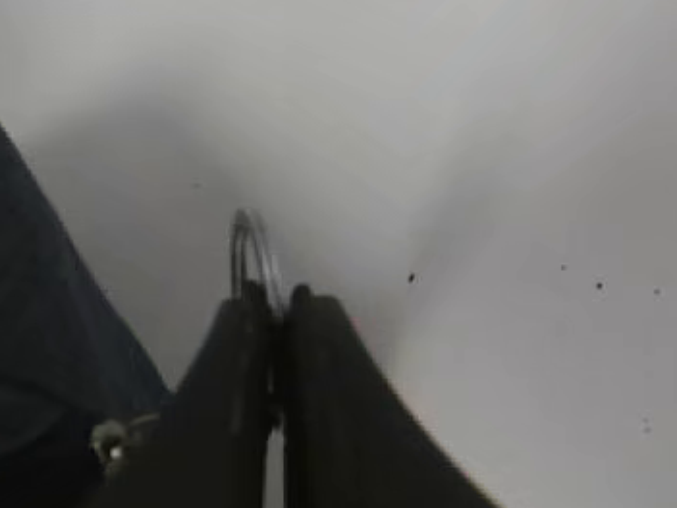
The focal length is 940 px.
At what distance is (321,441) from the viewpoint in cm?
8.8

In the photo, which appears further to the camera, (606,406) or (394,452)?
(606,406)

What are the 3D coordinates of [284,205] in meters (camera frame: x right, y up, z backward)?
(-0.016, 0.015, -0.288)

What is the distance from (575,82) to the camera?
28.8 cm

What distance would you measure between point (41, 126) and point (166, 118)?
0.045 metres

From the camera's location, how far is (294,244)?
0.285 meters

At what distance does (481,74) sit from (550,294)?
73mm

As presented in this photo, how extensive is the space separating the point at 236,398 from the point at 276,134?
21.0 centimetres

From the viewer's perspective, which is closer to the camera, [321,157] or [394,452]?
[394,452]

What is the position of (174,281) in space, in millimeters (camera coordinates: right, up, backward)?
(-50, -8, -291)

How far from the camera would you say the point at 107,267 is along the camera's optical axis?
0.296 meters

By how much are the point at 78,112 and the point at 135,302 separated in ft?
0.230

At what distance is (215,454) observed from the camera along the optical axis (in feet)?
0.280

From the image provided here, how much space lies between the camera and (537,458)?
0.257 meters

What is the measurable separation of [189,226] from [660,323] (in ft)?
0.453

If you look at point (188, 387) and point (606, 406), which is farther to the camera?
point (606, 406)

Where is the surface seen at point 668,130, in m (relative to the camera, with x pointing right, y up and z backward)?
(0.095, 0.036, -0.279)

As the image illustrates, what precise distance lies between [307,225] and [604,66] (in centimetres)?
10.2

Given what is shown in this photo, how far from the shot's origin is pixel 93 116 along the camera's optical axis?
0.311 metres

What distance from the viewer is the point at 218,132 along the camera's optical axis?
301 millimetres

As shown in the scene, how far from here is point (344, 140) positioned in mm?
293
